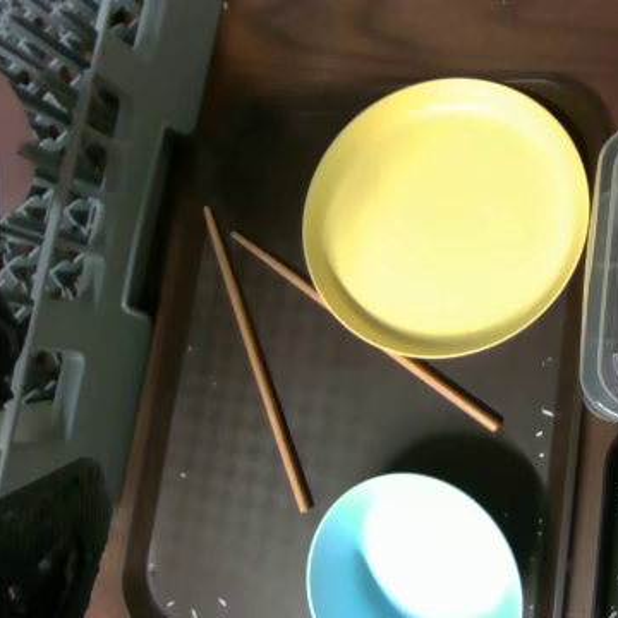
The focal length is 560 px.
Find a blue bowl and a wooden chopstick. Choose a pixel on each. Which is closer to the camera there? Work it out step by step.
Blue bowl: pixel (409, 555), depth ≈ 34.0 cm
Wooden chopstick: pixel (275, 418), depth ≈ 38.5 cm
Comparison: 34.0 < 38.5
Closer to the camera: blue bowl
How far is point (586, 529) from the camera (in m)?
0.313
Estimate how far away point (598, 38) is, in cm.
36.2
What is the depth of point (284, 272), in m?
0.403
